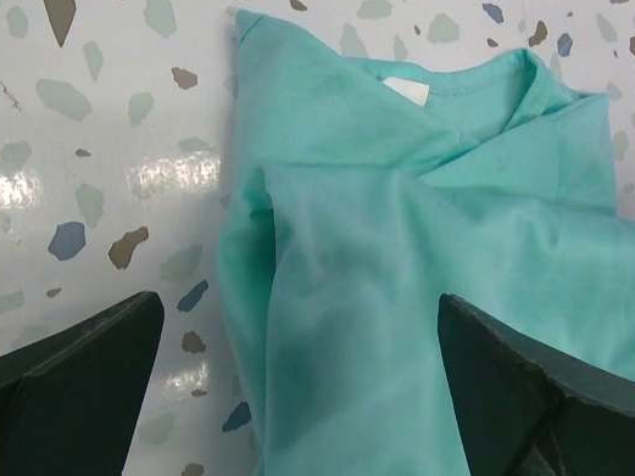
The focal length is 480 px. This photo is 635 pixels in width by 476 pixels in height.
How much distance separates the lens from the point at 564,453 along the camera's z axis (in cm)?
7.3

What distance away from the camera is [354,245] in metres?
0.188

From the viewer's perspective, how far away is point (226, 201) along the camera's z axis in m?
0.209

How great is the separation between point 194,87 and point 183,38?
0.069 feet

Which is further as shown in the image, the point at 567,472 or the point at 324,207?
the point at 324,207

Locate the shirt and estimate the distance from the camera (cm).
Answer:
(415, 284), 20.5 cm

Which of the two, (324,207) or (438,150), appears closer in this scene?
(324,207)

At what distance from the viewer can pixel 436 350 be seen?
210 millimetres

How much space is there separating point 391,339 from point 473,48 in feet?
0.556

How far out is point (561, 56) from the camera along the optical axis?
0.933 ft

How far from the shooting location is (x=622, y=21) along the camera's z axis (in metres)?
0.305

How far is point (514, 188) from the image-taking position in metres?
0.244

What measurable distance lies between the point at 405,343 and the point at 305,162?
0.086m

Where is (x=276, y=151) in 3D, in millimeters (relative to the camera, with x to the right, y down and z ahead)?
(-16, -34, 187)

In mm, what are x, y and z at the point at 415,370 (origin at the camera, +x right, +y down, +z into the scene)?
(41, 56, 202)

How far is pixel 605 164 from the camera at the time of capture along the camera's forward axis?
0.848ft

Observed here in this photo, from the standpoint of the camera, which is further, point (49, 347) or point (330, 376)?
point (330, 376)

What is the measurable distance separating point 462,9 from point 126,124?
0.188 m
